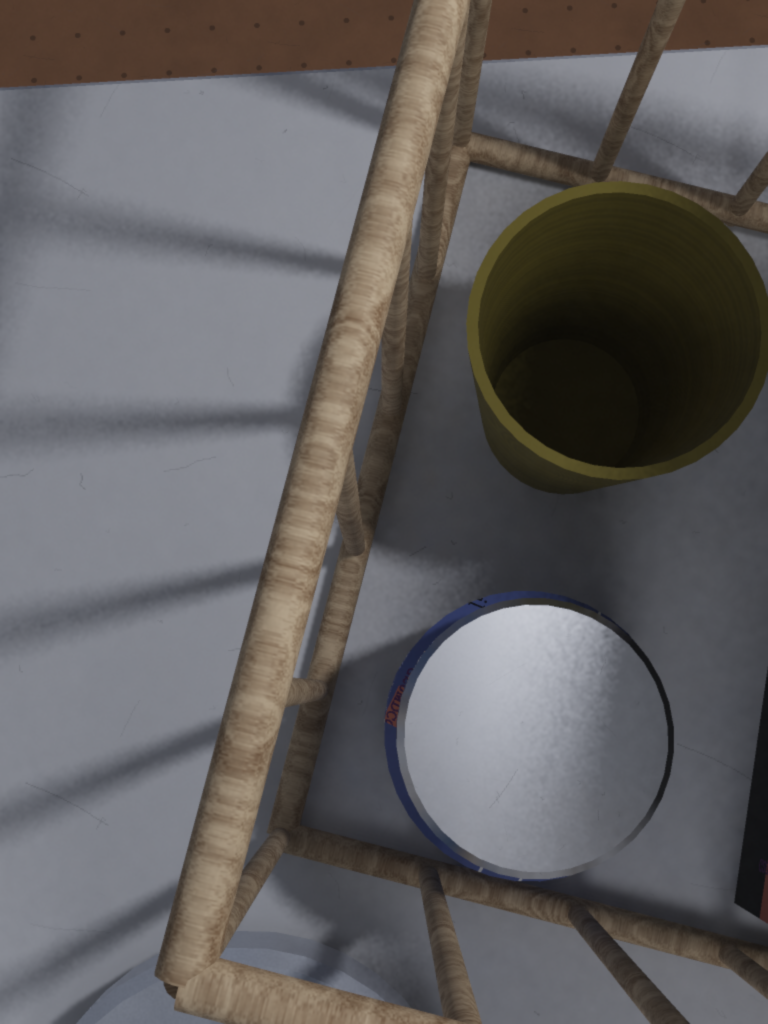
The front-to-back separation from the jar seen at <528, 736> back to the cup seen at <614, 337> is 9 cm.
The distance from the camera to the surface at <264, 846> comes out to 37 cm.
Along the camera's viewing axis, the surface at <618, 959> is 33 cm out.
